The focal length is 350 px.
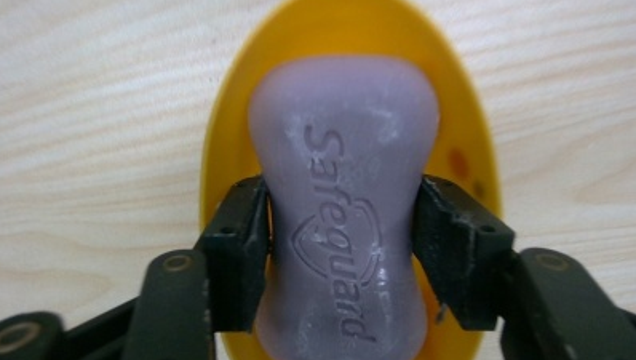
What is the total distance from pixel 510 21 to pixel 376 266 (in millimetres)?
116

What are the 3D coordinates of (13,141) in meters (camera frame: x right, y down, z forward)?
(-0.123, -0.015, 0.137)

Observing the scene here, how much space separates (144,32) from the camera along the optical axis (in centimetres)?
13.2

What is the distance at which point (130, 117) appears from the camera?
0.137m

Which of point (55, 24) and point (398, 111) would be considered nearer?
point (398, 111)

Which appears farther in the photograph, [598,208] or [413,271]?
[598,208]

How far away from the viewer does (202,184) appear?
140 mm

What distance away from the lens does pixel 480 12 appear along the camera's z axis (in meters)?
0.134

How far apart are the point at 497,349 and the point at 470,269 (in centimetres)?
11.4

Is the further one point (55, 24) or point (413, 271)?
point (55, 24)

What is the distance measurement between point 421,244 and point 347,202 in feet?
0.084

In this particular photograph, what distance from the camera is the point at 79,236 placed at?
0.472ft

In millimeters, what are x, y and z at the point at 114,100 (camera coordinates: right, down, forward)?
(-81, -32, 136)

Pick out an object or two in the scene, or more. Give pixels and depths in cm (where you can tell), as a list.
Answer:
- oval yellow dish (350,32)
- lilac soap bar (342,216): 7.8 cm

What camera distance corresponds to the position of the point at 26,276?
5.75 inches

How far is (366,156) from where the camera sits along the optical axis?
0.248ft

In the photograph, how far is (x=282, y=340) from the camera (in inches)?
3.35
